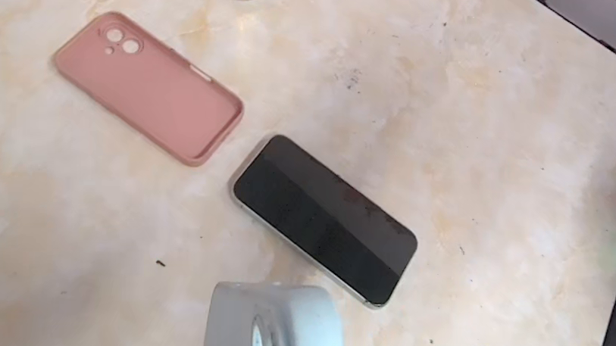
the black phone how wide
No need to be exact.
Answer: In reality, the black phone is 7 centimetres wide.
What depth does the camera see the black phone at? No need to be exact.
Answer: The camera depth at the black phone is 41 centimetres.
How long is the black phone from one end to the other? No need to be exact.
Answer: End to end, the black phone spans about 15 centimetres.
